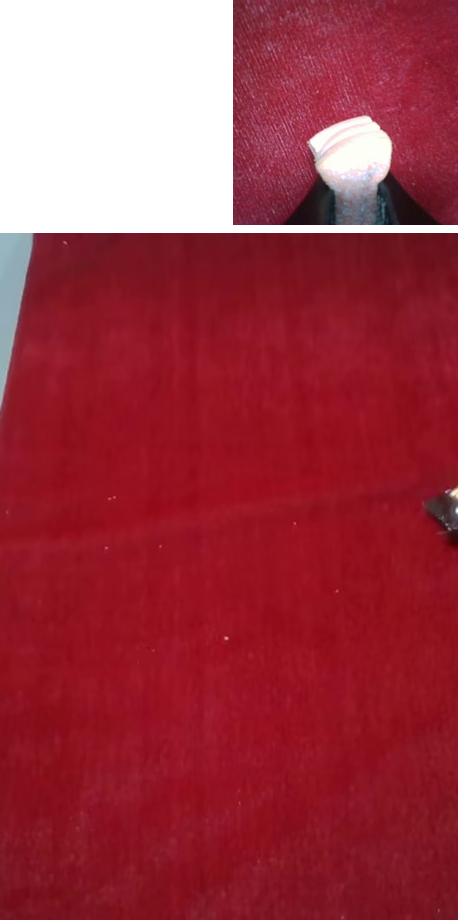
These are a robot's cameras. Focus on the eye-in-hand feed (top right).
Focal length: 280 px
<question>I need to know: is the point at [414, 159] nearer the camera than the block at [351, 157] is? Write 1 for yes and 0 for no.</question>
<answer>0</answer>
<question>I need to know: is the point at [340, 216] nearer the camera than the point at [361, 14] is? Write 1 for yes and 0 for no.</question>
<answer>1</answer>
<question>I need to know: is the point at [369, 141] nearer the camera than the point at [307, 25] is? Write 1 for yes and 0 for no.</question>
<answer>1</answer>
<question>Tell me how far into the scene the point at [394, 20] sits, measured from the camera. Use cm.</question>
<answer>14.3 cm</answer>
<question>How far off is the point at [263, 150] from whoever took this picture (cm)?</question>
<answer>14.7 cm</answer>
